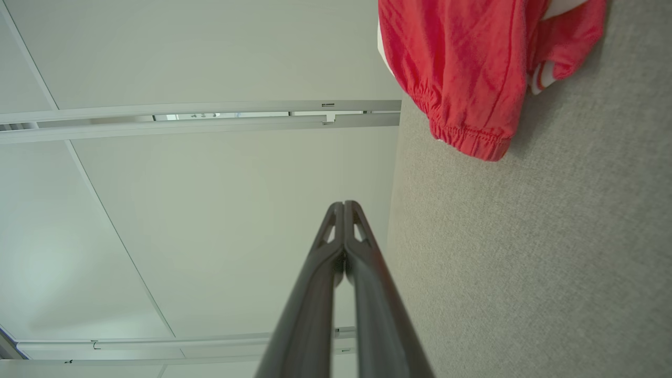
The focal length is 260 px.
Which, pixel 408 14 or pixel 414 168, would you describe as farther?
pixel 414 168

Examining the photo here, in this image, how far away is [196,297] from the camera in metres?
1.067

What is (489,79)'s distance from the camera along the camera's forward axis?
0.478 feet

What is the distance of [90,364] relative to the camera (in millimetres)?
1302

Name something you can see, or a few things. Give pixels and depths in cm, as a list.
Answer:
- garment (467,69): 15.0 cm

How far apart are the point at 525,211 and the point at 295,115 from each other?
646mm

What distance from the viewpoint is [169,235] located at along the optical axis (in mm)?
905

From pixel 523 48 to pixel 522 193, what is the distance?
9.2 centimetres

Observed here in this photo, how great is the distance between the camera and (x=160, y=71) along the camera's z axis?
651 millimetres

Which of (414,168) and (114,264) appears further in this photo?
(114,264)

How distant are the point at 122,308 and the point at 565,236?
58.68 inches

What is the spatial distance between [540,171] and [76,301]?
1.602m

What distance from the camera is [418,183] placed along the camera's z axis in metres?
0.348

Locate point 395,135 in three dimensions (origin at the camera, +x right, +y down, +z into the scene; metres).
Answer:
(0.181, -0.158, 0.779)

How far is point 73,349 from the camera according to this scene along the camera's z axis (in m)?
1.218

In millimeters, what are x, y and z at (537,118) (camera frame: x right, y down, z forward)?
(124, -42, 156)

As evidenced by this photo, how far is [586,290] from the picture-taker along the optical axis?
134mm

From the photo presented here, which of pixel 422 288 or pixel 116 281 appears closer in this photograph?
pixel 422 288
